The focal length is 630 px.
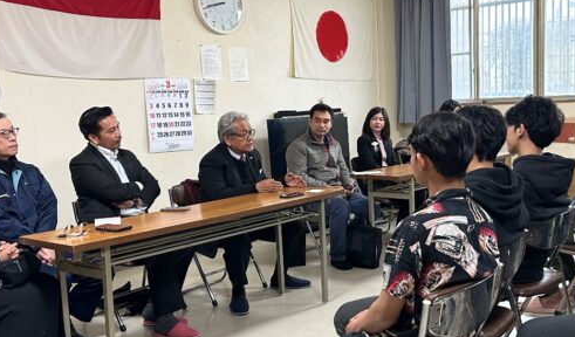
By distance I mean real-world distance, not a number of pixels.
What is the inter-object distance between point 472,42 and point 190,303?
4.29 meters

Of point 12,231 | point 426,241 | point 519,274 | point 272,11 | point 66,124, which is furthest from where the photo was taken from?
point 272,11

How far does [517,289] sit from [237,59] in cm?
378

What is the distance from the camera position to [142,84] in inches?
201

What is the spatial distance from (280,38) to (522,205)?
13.4 feet

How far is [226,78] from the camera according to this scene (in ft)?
18.5

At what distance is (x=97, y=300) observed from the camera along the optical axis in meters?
3.59

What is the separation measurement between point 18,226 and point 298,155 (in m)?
2.16

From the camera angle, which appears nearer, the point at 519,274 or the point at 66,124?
the point at 519,274

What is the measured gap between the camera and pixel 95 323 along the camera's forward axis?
3796 millimetres

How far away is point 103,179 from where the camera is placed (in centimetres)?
364

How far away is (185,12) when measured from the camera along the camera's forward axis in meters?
5.33

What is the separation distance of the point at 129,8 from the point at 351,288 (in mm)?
2697

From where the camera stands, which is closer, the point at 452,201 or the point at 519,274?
the point at 452,201

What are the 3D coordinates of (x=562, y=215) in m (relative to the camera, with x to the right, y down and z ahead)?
(1.16, 0.20, 2.57)

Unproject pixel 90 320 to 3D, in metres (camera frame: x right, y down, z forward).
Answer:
(-1.06, 0.83, 3.68)

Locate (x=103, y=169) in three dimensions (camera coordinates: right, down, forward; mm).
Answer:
(-1010, -1, 3692)

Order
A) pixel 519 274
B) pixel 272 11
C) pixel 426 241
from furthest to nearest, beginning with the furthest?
pixel 272 11
pixel 519 274
pixel 426 241

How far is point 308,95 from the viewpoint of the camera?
639 cm

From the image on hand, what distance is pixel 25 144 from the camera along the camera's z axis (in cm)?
452

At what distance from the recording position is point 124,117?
500 centimetres

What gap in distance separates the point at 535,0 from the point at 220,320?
14.8 ft

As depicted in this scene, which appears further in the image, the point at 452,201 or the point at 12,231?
the point at 12,231
